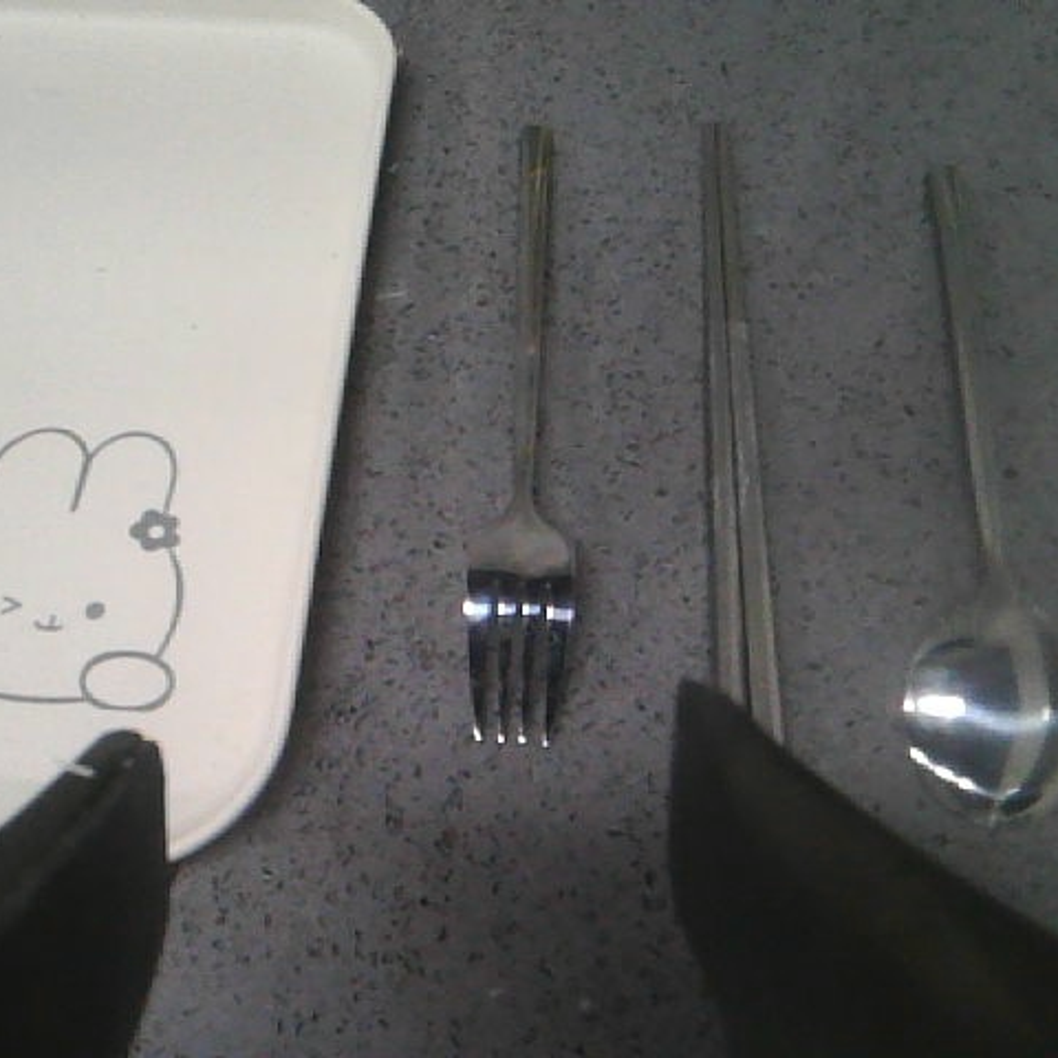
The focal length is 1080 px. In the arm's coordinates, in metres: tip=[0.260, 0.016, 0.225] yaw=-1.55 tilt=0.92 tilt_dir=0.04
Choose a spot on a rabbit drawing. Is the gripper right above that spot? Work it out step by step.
Rabbit drawing: at (54, 605)
Spot straight below the gripper: (449, 974)
Gap right in the image ≈ -0.088 m
Gap up in the image ≈ 0.080 m
Image right, in the arm's axes = (cos(yaw), sin(yaw)) = (cos(-1.55), sin(-1.55)) = (0.021, -1.000)
Image up, in the arm's axes = (-sin(yaw), cos(yaw)) = (1.000, 0.021)
Move = gap right × image right + gap up × image up = -0.088 × (0.021, -1.000) + 0.080 × (1.000, 0.021) = (0.078, 0.090) m
Goal = tip + move = (0.260, 0.016) + (0.078, 0.090) = (0.338, 0.106) m
Distance to move = √(0.078² + 0.090²) = 0.119 m
Lined up (within 0.02 m)? 0.119 ≥ 0.02, so no
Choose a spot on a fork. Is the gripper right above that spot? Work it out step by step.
Fork: at (521, 607)
Spot straight below the gripper: (449, 974)
Gap right in the image ≈ 0.019 m
Gap up in the image ≈ 0.075 m
Image right, in the arm's axes = (cos(yaw), sin(yaw)) = (cos(-1.55), sin(-1.55)) = (0.021, -1.000)
Image up, in the arm's axes = (-sin(yaw), cos(yaw)) = (1.000, 0.021)
Move = gap right × image right + gap up × image up = 0.019 × (0.021, -1.000) + 0.075 × (1.000, 0.021) = (0.075, -0.017) m
Goal = tip + move = (0.260, 0.016) + (0.075, -0.017) = (0.335, -0.001) m
Distance to move = √(0.075² + (-0.017)²) = 0.077 m
Lined up (within 0.02 m)? 0.077 ≥ 0.02, so no
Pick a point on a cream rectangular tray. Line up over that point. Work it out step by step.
Cream rectangular tray: at (36, 252)
Spot straight below the gripper: (449, 974)
Gap right in the image ≈ -0.108 m
Gap up in the image ≈ 0.186 m
Image right, in the arm's axes = (cos(yaw), sin(yaw)) = (cos(-1.55), sin(-1.55)) = (0.021, -1.000)
Image up, in the arm's axes = (-sin(yaw), cos(yaw)) = (1.000, 0.021)
Move = gap right × image right + gap up × image up = -0.108 × (0.021, -1.000) + 0.186 × (1.000, 0.021) = (0.184, 0.112) m
Goal = tip + move = (0.260, 0.016) + (0.184, 0.112) = (0.444, 0.128) m
Distance to move = √(0.184² + 0.112²) = 0.215 m
Lined up before moving (within 0.02 m)? 0.215 ≥ 0.02, so no
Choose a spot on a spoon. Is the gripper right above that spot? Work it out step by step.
Spoon: at (995, 715)
Spot straight below the gripper: (449, 974)
Gap right in the image ≈ 0.116 m
Gap up in the image ≈ 0.049 m
Image right, in the arm's axes = (cos(yaw), sin(yaw)) = (cos(-1.55), sin(-1.55)) = (0.021, -1.000)
Image up, in the arm's axes = (-sin(yaw), cos(yaw)) = (1.000, 0.021)
Move = gap right × image right + gap up × image up = 0.116 × (0.021, -1.000) + 0.049 × (1.000, 0.021) = (0.051, -0.115) m
Goal = tip + move = (0.260, 0.016) + (0.051, -0.115) = (0.311, -0.099) m
Distance to move = √(0.051² + (-0.115)²) = 0.126 m
Lined up (within 0.02 m)? 0.126 ≥ 0.02, so no
